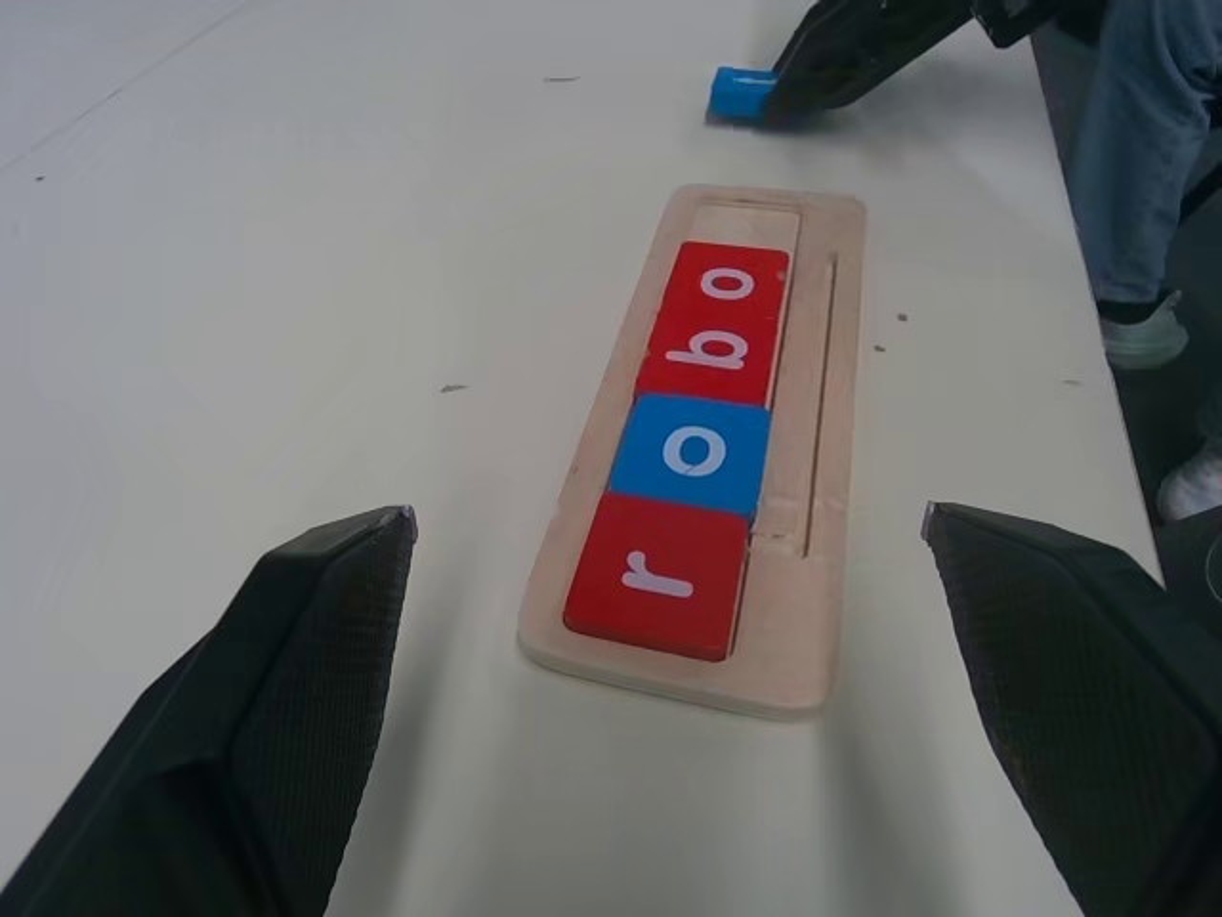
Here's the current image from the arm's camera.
**teleop here, will the tray near (825, 411) fit between the pads at 10 centimeters open? (yes/no)**
Yes.

**From where this photo was taken, how far away is the tray near (825, 411)? Answer in a sentence.**
It's roughly 18.8 centimeters from the lens.

